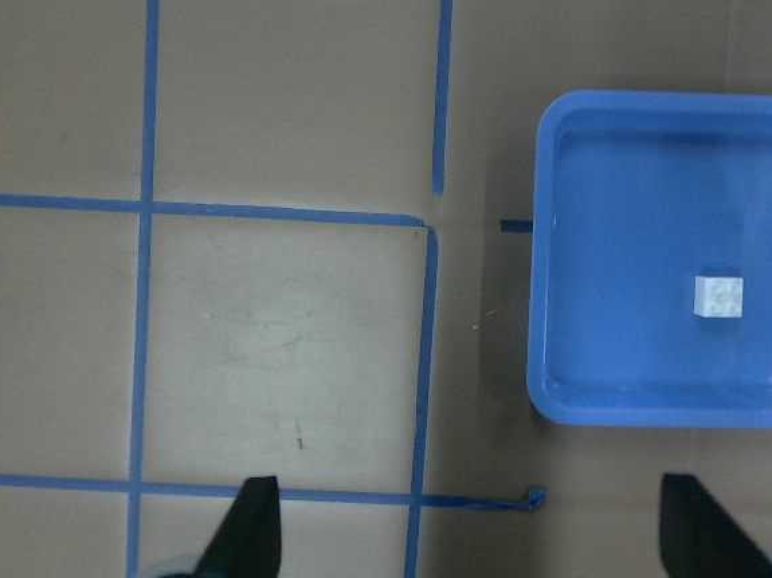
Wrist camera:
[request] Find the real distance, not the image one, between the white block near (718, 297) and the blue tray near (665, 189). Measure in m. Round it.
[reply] 0.10 meters.
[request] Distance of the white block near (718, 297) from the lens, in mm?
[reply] 518 millimeters.
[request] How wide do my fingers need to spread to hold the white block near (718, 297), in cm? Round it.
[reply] 4 centimeters.
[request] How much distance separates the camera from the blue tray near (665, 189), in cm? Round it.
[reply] 53 centimeters.
